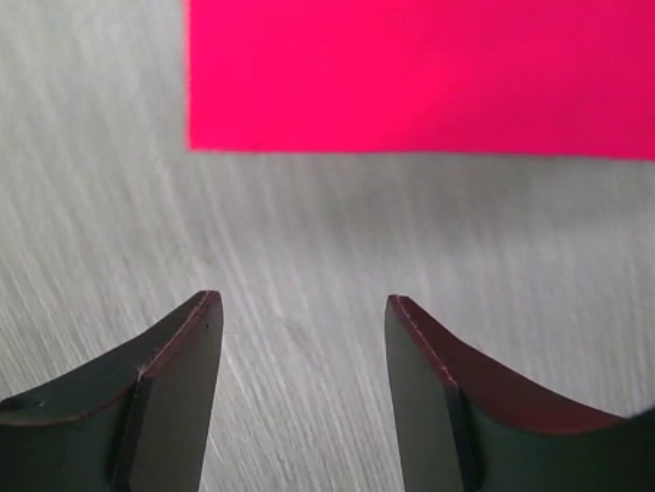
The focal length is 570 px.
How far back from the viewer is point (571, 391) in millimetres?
231

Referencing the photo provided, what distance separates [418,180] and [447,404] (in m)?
0.13

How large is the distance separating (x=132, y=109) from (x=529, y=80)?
140mm

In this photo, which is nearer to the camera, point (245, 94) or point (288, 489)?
point (245, 94)

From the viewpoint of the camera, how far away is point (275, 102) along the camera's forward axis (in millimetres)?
199

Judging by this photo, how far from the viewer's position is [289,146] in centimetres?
20.4

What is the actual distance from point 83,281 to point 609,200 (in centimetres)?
20.6

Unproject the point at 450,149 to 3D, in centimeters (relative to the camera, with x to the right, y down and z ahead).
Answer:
(4.3, -3.4, 20.1)

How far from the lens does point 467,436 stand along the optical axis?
2.94 inches

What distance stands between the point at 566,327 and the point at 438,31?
0.12 meters

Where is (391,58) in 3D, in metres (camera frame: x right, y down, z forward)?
(0.021, -0.063, 0.191)

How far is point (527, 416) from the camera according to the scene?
0.241 feet

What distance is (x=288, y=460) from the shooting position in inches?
10.08

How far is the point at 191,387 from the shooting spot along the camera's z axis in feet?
0.38

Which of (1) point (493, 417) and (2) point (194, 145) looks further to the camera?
(2) point (194, 145)

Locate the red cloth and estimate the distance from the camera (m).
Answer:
[453,25], 0.185 m

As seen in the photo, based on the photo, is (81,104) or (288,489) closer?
(81,104)

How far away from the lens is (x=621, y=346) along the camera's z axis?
0.731 ft
